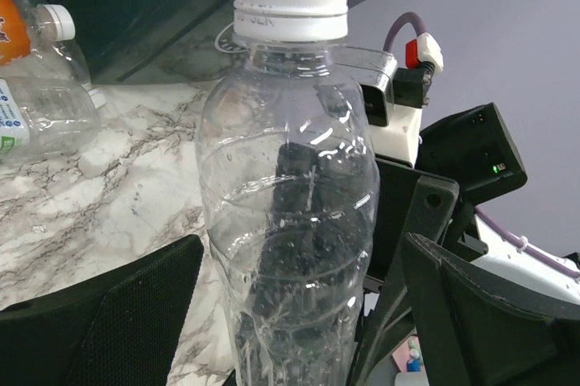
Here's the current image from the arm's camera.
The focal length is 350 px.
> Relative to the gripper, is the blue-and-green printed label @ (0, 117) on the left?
Yes.
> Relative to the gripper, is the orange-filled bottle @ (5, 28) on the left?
Yes.
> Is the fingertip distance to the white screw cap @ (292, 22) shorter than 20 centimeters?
Yes.
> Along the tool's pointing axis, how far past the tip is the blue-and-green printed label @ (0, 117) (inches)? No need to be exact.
About 6 inches.
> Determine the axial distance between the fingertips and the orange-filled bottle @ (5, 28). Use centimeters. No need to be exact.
About 20 centimeters.
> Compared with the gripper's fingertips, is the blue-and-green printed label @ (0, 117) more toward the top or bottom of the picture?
Top.
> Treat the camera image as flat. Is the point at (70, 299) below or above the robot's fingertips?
Below.
